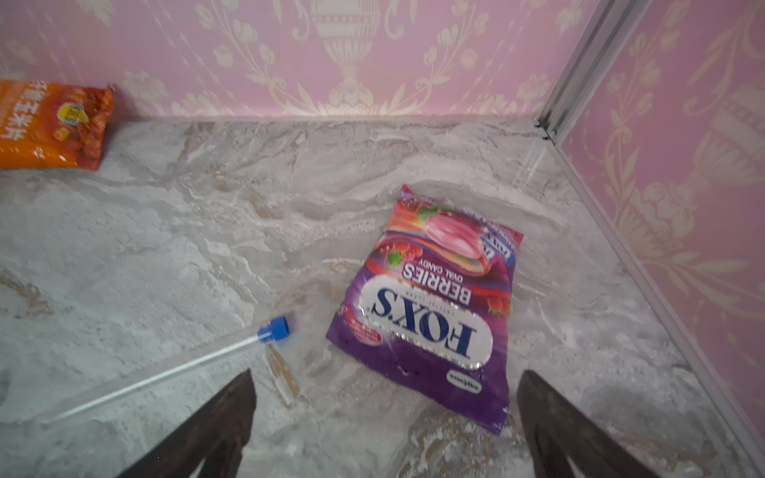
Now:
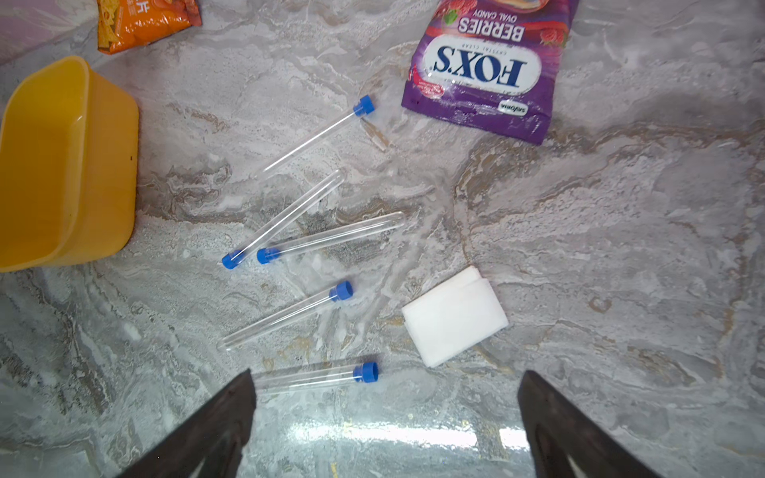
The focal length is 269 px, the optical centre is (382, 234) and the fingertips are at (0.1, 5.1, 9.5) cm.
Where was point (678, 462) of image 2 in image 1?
out of view
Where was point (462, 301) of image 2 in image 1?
out of view
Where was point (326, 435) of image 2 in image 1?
out of view
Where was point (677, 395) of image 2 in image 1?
out of view
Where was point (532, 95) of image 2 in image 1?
[486, 372]
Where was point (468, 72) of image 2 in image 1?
[412, 325]
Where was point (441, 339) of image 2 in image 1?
out of view
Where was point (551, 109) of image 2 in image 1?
[507, 393]
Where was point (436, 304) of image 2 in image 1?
out of view
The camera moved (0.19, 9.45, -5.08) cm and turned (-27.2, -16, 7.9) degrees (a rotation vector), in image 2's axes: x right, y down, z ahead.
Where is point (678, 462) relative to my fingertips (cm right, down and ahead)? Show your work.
Same point in image 1: out of view, so can't triangulate
Estimated depth ≈ 18.4 cm
Right of the camera ≈ 20.3 cm
Down from the camera ≈ 14.6 cm
From the fingertips = (right, down, depth) − fingertips = (20.3, 14.6, 18.4) − (0.1, 5.1, 9.5) = (20.2, 9.5, 8.9) cm
Would the fingertips close on that exact spot? no
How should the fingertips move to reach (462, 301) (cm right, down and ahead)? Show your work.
Same point in image 1: out of view, so can't triangulate
Estimated depth ≈ 22.8 cm
Right of the camera ≈ 6.8 cm
Down from the camera ≈ 5.3 cm
From the fingertips = (right, down, depth) − fingertips = (6.8, 5.3, 22.8) − (0.1, 5.1, 9.5) = (6.7, 0.2, 13.3) cm
Would the fingertips close on that exact spot? no
